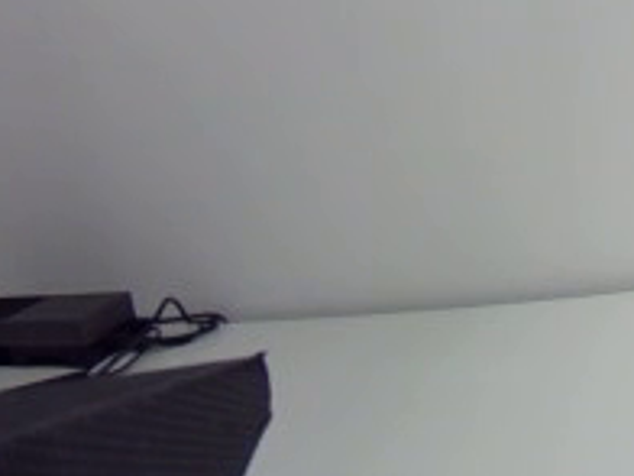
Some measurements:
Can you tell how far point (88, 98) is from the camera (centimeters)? 88.6
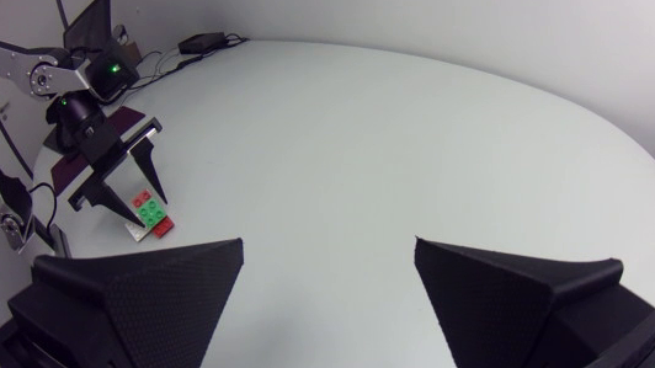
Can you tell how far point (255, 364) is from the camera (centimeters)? 22.4
